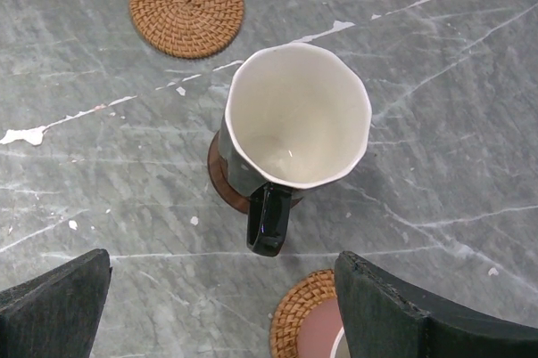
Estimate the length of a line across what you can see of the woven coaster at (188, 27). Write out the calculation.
Real size: about 8.7 cm
Opposite edges: (137, 29), (238, 29)
Size in pixels = 238 - 137 = 101 px
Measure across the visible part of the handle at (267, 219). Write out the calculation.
Real size: about 4.1 cm
Opposite edges: (263, 254), (272, 183)
Size in pixels = sqrt((272 - 263)^2 + (254 - 183)^2) = 72 px
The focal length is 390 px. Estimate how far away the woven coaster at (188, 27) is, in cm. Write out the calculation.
Depth = focal length * real size / size in pixels = 390 * 8.7 / 101 = 33.6 cm
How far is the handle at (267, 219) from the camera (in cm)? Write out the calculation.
Depth = focal length * real size / size in pixels = 390 * 4.1 / 72 = 22.2 cm
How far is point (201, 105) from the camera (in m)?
0.331
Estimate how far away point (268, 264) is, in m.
0.317
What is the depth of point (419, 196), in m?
0.342
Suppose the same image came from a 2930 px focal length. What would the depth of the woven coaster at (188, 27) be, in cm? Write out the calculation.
Depth = focal length * real size / size in pixels = 2930 * 8.7 / 101 = 252.4 cm
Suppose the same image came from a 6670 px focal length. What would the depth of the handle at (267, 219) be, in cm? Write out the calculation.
Depth = focal length * real size / size in pixels = 6670 * 4.1 / 72 = 379.8 cm
